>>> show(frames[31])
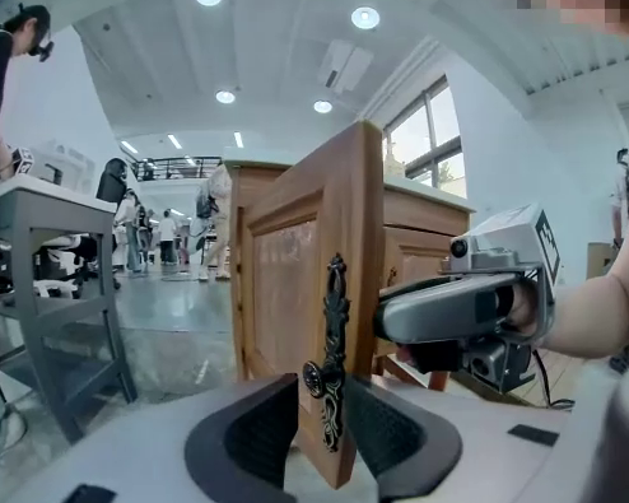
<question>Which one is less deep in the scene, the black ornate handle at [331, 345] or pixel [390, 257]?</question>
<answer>black ornate handle at [331, 345]</answer>
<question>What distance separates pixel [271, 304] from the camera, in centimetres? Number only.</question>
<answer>18.4</answer>
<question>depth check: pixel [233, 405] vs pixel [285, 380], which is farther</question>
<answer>pixel [285, 380]</answer>
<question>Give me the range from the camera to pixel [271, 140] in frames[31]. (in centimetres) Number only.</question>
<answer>630.1</answer>
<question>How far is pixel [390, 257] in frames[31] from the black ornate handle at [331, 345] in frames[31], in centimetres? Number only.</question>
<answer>30.9</answer>
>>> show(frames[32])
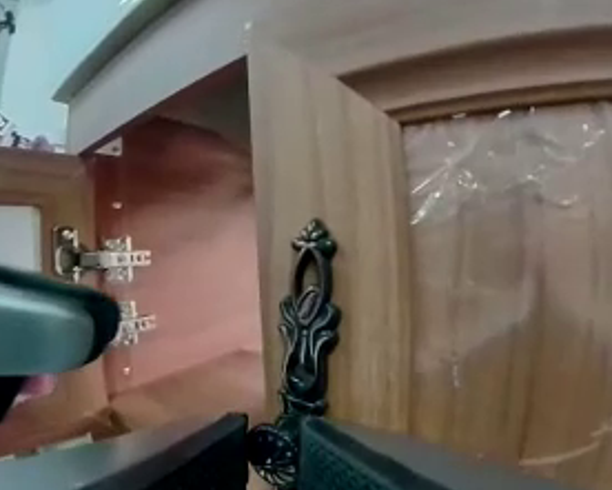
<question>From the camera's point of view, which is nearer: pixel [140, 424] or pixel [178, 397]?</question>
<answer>pixel [140, 424]</answer>
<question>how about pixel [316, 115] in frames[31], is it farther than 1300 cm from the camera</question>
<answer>nope</answer>
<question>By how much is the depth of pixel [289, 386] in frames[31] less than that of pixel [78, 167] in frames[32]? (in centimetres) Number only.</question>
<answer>19.6</answer>
